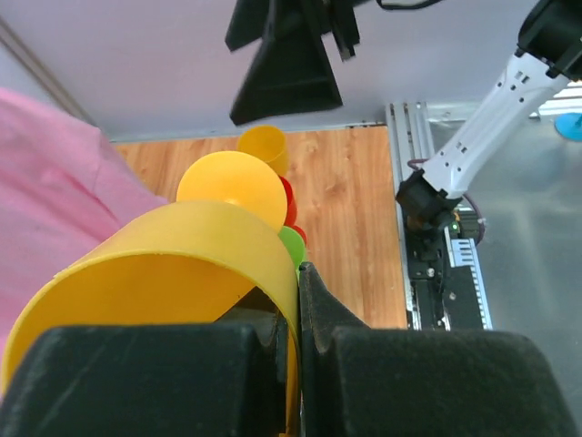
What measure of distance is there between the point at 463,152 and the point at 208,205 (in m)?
0.450

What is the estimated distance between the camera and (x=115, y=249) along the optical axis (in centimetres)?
8.5

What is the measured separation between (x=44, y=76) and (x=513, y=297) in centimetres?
100.2

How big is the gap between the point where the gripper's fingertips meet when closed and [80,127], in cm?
30.6

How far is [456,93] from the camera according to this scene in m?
0.771

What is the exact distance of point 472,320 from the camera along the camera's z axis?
1.841 feet

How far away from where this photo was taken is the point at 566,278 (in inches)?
22.60

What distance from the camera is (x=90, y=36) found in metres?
0.678

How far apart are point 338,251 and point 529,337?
1.072ft

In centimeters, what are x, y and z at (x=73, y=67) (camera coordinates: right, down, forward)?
(-47.3, -32.5, 74.2)

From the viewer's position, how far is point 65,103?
801mm

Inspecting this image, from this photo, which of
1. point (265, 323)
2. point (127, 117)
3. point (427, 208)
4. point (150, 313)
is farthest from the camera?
point (127, 117)

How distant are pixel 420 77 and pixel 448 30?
0.109m

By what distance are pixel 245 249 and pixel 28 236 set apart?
0.427 metres

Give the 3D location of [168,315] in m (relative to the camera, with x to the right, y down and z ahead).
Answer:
(-0.054, 0.040, 0.150)

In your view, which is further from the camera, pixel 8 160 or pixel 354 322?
pixel 8 160

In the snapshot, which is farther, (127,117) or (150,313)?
(127,117)

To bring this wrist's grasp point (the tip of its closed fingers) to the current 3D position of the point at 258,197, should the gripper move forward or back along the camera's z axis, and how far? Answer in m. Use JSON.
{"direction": "forward", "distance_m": 0.080}

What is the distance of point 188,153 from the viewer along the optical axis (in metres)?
0.817

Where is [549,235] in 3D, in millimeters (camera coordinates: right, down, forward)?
(441, 24, 612)

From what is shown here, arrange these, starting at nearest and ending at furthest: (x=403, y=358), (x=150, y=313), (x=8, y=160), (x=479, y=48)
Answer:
(x=403, y=358) → (x=150, y=313) → (x=8, y=160) → (x=479, y=48)

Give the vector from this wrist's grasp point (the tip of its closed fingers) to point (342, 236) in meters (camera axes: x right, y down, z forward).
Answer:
(0.086, 0.009, 0.516)

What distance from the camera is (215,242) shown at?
9.5 cm

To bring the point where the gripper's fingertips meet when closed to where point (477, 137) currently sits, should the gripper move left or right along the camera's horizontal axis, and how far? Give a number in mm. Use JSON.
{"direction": "right", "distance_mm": 238}

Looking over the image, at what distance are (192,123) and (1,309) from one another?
54.3 cm

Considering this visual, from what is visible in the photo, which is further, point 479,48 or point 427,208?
point 479,48

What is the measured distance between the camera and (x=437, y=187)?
0.515 m
